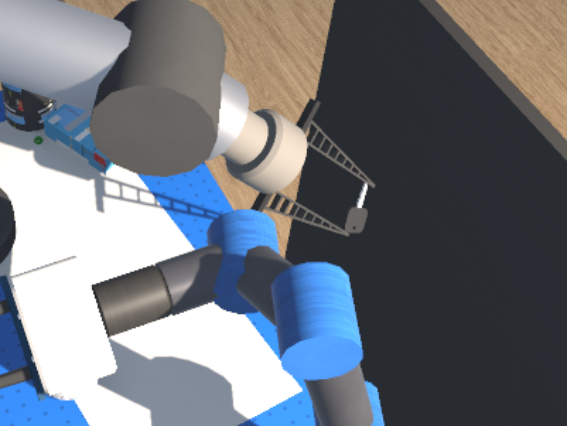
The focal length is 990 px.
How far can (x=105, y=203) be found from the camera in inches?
45.94

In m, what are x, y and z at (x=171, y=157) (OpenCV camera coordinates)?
(-0.095, -0.047, 0.842)

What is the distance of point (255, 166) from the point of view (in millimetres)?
919

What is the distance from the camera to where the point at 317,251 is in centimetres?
179.2

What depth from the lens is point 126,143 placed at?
0.830 meters

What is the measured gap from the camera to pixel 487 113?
1.226m

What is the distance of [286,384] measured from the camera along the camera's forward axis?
1038 mm

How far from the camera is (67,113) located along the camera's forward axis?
121.5cm

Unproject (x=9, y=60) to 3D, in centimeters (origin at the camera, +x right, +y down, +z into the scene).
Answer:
(-23.0, -12.9, 81.6)

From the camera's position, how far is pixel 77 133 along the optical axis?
1195mm

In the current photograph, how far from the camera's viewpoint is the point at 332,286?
0.709m
